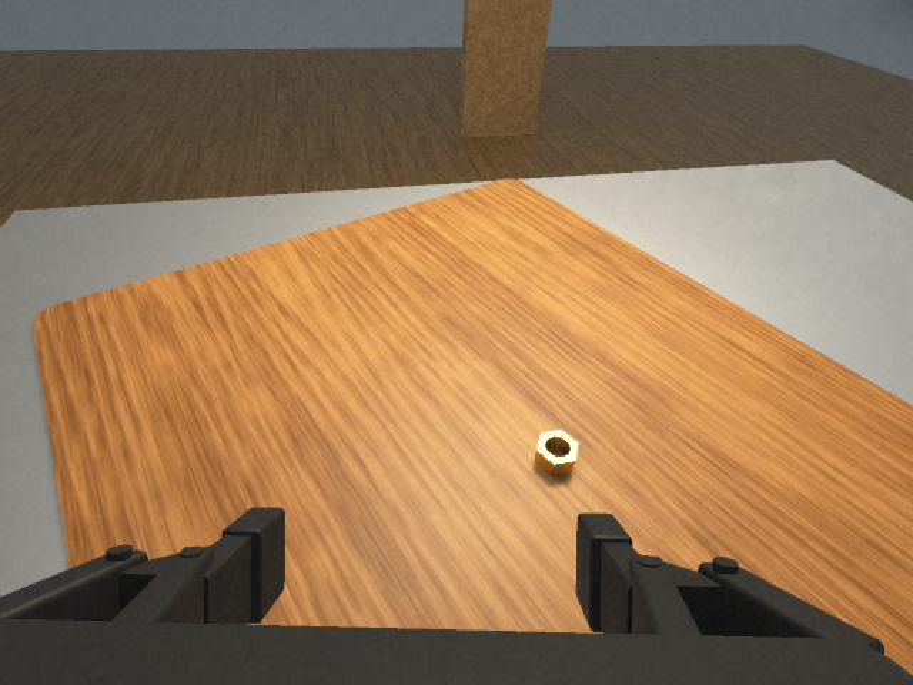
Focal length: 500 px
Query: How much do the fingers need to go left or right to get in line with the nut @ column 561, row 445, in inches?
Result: 2.3 inches right.
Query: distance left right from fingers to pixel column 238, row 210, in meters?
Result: 0.191 meters left.
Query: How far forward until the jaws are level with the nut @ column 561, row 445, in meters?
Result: 0.127 meters.
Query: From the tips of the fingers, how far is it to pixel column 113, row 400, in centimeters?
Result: 23.0 centimeters.
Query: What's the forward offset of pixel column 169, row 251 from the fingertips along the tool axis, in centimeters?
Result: 25.1 centimeters.
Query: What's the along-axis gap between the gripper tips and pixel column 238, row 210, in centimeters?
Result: 30.5 centimeters.
